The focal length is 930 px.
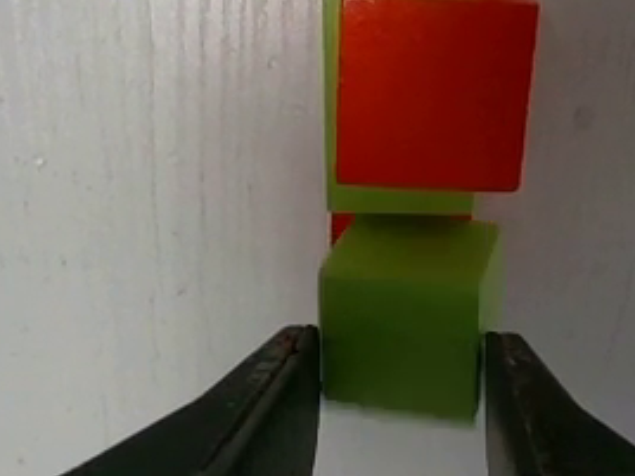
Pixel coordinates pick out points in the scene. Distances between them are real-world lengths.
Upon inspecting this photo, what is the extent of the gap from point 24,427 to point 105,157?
0.227ft

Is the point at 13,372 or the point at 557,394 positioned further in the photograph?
the point at 13,372

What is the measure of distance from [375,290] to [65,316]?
9.5 cm

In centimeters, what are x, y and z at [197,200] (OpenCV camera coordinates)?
(-2.4, -0.8, 19.4)

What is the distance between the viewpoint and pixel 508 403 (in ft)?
0.353

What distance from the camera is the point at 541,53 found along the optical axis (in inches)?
6.83

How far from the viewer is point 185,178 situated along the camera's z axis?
0.632ft

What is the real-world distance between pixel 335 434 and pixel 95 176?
7.6cm

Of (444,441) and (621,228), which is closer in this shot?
(621,228)

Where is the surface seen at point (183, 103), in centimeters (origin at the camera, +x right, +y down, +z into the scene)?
(-2.6, -2.6, 18.7)

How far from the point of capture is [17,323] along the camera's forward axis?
0.210 m

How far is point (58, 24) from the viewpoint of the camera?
18.4 cm

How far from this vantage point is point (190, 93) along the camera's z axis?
0.610 ft

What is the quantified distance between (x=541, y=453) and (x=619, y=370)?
0.114 metres

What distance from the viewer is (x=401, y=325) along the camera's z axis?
0.137m

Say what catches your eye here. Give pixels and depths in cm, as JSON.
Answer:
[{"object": "cube", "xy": [403, 313], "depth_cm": 13.6}]

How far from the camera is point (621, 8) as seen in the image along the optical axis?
16.8 cm

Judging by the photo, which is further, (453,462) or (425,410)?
(453,462)
